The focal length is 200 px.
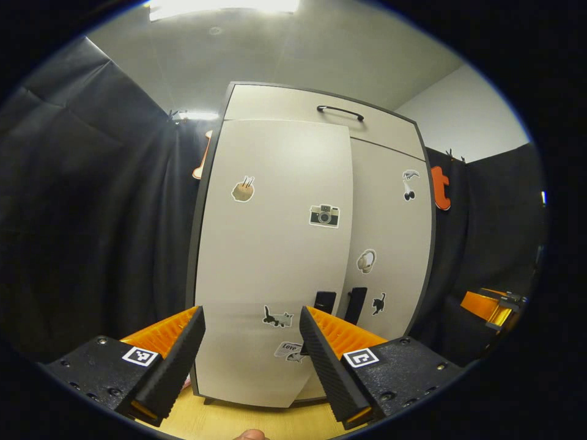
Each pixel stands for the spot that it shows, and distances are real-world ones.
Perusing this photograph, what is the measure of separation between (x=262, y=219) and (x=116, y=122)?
71.6 cm

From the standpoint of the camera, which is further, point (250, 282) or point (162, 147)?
point (162, 147)

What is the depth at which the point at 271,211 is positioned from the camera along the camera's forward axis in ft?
0.994

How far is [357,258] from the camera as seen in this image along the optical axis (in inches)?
14.89

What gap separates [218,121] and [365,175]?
1.123 feet

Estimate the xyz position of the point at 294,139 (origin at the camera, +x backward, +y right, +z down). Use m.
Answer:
(-0.322, 0.007, -0.163)

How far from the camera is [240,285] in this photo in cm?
28.6

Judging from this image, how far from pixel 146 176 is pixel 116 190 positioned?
0.841ft

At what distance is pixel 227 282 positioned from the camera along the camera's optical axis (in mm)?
285

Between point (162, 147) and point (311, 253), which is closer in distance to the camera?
point (311, 253)

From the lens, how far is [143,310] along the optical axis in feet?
2.102

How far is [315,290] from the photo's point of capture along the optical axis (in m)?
0.291

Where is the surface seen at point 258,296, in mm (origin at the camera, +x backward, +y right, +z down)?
(-285, -52, 137)

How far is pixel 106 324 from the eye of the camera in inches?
14.94

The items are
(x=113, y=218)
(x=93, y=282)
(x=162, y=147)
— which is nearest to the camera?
(x=93, y=282)

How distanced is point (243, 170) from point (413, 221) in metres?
0.402

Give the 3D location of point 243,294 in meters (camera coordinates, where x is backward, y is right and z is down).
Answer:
(-0.284, -0.075, 0.135)

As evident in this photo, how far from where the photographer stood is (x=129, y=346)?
48 millimetres

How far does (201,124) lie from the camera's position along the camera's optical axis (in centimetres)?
98.3

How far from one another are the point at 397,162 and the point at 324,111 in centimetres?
22.6

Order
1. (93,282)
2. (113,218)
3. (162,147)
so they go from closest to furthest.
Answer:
(93,282) → (113,218) → (162,147)

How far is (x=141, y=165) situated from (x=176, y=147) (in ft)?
1.039

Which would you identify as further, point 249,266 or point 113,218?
point 113,218
